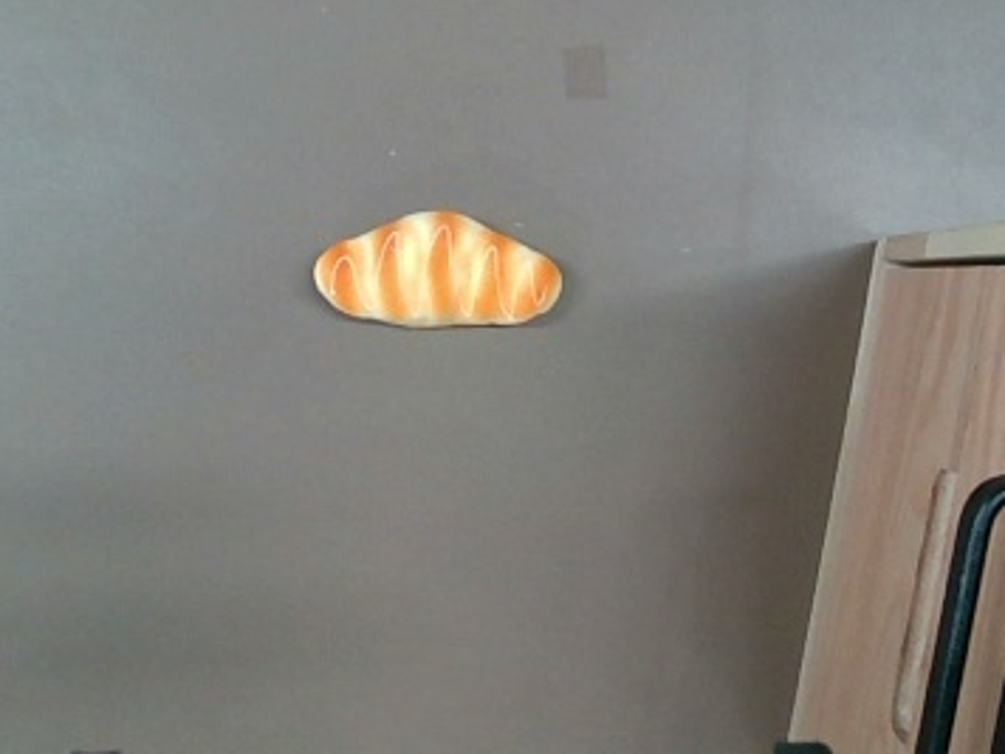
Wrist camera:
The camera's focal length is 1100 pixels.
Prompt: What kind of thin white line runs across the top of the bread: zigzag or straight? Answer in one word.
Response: Zigzag

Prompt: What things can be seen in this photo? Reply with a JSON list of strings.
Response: ["bread roll", "grey surface", "wooden object", "black curved bar"]

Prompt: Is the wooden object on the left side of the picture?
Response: No, it's on the right.

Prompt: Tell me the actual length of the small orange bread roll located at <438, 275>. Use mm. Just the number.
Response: 135

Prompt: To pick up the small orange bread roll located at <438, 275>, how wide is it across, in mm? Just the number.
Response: 62

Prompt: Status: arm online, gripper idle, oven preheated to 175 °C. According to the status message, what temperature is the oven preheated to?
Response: The oven is preheated to 175 °C.

